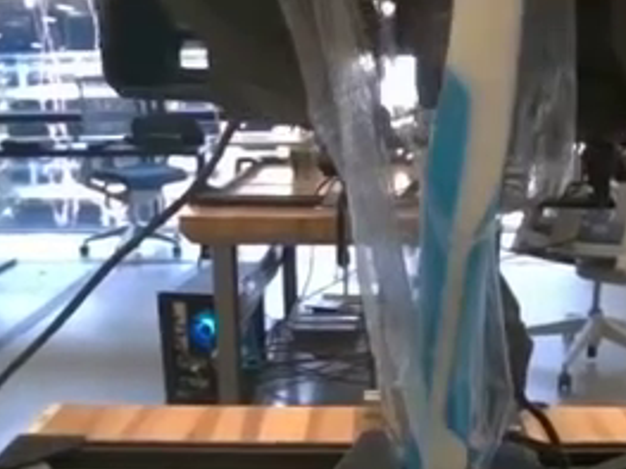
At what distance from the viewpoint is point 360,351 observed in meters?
2.621

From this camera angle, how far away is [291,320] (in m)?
2.880

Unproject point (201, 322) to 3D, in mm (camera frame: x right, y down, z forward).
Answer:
(-342, 275, 2385)

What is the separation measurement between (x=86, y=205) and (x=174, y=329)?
84.64 inches

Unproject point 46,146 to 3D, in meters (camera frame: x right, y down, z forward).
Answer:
(-1.332, -0.432, 4.010)

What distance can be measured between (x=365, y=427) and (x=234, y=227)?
1.166m

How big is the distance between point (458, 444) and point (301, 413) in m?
0.673

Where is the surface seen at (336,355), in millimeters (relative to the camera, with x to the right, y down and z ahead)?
(83, 417, 2614)

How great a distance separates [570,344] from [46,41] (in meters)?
3.180

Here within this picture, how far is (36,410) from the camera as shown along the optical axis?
269.2 centimetres

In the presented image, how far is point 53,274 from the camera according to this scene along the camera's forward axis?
4403 millimetres

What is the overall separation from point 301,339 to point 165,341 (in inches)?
20.20

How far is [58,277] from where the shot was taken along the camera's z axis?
4.350 m

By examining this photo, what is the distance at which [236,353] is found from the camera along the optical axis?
194.2 cm

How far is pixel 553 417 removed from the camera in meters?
0.706

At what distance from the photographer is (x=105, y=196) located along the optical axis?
13.355ft

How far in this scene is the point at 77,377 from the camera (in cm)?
296.5

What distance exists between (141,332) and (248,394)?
4.700 ft
